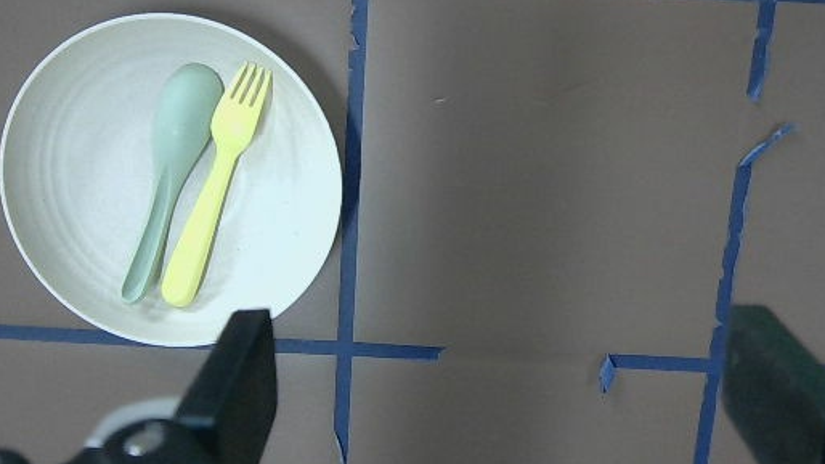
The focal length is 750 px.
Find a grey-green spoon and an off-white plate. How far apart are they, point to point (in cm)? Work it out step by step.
Grey-green spoon: at (190, 98), depth ≈ 44.0 cm
Off-white plate: at (74, 154), depth ≈ 45.6 cm
Gap in the image plane ≈ 8.3 cm
Depth gap = 45.6 − 44.0 = 1.6 cm
Distance = √(gap in the image plane² + depth gap²) = √(8.3² + 1.6²) = 8.5 cm
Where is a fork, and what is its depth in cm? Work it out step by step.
Location: (235, 116)
Opposite edges: (169, 302), (255, 65)
Span in pixels = √((255 − 169)² + (302 − 65)²) = 252 px
Physical span ≈ 15.5 cm
Depth = focal length × physical span ÷ span in pixels = 750 × 15.5 ÷ 252 = 46.1 cm
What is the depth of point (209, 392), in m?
0.11
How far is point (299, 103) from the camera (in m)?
0.45
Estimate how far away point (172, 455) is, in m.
0.10
